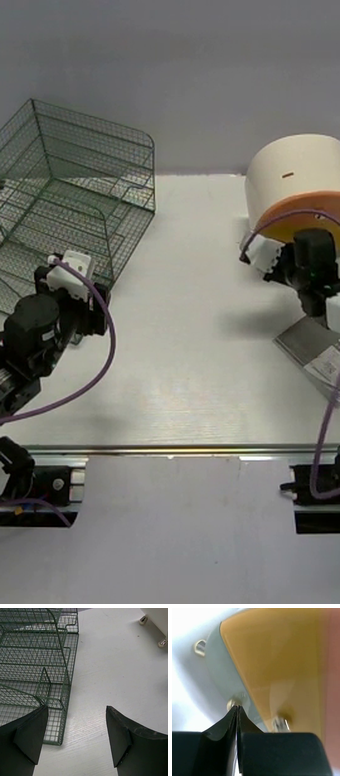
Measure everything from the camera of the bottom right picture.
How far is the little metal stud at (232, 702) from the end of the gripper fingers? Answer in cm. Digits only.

5.6

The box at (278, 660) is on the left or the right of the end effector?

right

